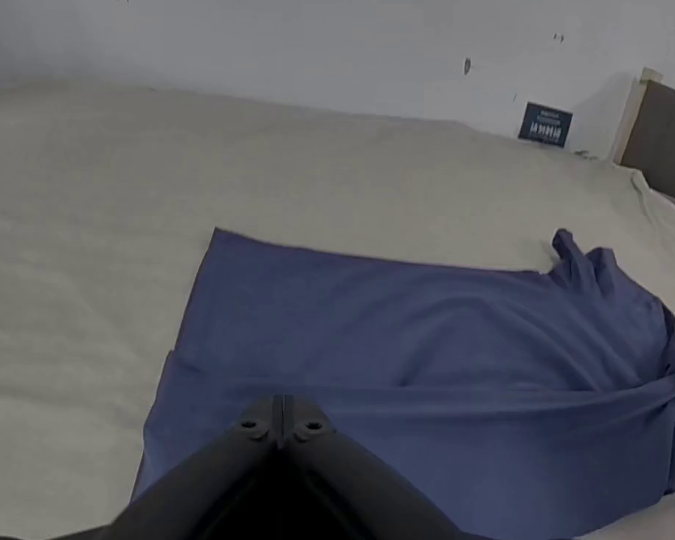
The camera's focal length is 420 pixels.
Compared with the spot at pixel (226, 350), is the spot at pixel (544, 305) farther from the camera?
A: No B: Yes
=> B
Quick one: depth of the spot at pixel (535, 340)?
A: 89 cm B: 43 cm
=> B
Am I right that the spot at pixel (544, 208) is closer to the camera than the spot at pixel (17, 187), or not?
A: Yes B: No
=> B
